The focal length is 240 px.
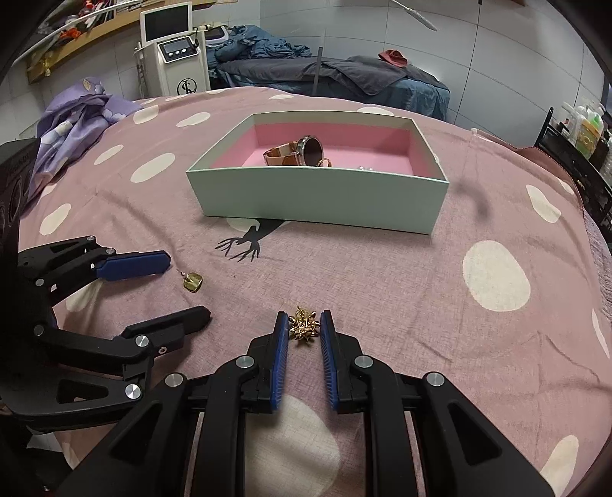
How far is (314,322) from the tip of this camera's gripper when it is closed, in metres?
0.007

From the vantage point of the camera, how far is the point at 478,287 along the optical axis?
130 millimetres

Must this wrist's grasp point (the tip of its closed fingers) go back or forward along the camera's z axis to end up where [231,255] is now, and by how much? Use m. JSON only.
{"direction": "forward", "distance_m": 0.035}

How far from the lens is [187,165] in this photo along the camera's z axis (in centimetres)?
24.8

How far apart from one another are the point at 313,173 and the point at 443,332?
12.8 cm

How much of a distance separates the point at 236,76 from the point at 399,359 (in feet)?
5.796

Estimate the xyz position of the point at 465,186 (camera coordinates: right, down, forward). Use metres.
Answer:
(0.175, -0.078, 0.205)

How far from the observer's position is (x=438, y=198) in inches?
5.46

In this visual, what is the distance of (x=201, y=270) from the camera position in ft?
0.512

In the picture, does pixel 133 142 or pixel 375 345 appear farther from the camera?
pixel 133 142

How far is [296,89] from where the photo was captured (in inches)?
34.45

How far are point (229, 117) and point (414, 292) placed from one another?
0.410 metres

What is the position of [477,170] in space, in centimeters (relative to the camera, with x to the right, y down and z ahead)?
(22.0, -11.2, 22.5)

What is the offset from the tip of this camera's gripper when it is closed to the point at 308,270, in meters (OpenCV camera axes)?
(0.001, -0.028, 0.023)

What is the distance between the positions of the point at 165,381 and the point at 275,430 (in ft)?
0.176

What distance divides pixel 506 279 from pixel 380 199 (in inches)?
4.66

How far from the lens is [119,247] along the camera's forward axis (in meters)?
0.165

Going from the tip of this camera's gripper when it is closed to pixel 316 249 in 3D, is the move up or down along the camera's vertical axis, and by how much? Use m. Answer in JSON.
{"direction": "up", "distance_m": 0.042}

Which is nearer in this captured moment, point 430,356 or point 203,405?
point 203,405

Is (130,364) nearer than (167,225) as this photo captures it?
Yes

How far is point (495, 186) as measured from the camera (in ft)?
0.663

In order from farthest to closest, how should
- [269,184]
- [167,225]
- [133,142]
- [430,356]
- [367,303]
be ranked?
[133,142] → [167,225] → [269,184] → [367,303] → [430,356]

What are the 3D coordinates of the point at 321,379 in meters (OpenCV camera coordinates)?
(0.008, 0.060, 0.104)

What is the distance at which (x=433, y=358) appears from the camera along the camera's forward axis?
0.342 feet

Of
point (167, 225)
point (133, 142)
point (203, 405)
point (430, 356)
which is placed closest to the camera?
point (203, 405)

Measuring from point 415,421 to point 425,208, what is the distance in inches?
5.31

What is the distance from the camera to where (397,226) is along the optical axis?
166 mm
